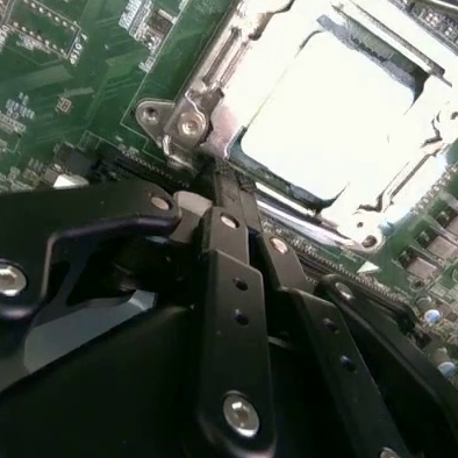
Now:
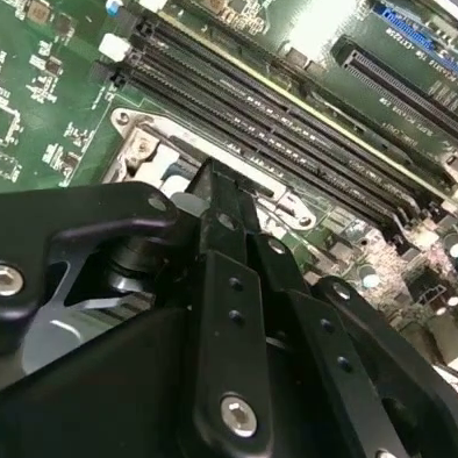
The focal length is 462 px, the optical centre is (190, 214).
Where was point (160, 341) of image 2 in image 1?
on the gripper
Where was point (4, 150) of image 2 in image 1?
[63, 8]
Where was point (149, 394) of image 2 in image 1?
on the gripper
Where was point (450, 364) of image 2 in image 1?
out of view
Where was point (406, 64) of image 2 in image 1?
out of view
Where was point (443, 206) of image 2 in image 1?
out of view
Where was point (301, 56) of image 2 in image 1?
out of view
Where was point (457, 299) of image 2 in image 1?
out of view
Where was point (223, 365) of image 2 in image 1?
on the gripper
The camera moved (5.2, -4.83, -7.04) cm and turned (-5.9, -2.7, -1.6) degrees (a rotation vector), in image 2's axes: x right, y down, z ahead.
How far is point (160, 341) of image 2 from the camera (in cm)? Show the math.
In image 1: it moves with the camera, so can't triangulate
Depth ≈ 8.1 cm
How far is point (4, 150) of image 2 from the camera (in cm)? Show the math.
In image 1: (63, 8)
Lens distortion: small
Without the rotation = (63, 8) rotated by (5.9, 2.7, 1.6) degrees = (87, -52)
Shift in y = -52 - 150 = -202 px
Pixels from centre = -52 - 214 = -266 px
Depth = (focal length × move down - pixels from centre × move ahead) / shift = (462 × (-4.83) - (-266) × (-7.04)) / (-202) = (-2231.46 - 1872.64) / (-202) = -4104.1 / (-202) = 20.3 cm
